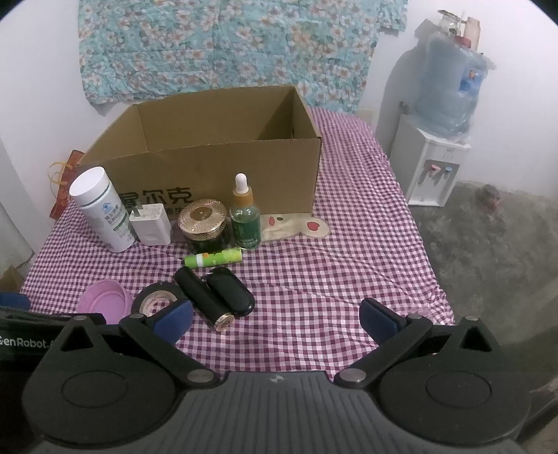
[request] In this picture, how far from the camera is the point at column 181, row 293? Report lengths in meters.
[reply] The point at column 181, row 293 appears at a camera distance of 0.252m.
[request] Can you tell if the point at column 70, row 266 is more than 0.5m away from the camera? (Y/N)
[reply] N
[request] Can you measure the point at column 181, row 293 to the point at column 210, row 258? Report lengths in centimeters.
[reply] The distance separating the point at column 181, row 293 and the point at column 210, row 258 is roughly 5.1cm.
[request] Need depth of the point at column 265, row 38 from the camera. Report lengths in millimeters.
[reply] The estimated depth of the point at column 265, row 38 from the camera is 764mm.
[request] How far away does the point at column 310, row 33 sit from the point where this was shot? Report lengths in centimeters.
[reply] Measured from the camera, the point at column 310, row 33 is 74.6cm away.
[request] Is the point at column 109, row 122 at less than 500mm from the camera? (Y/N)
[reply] N
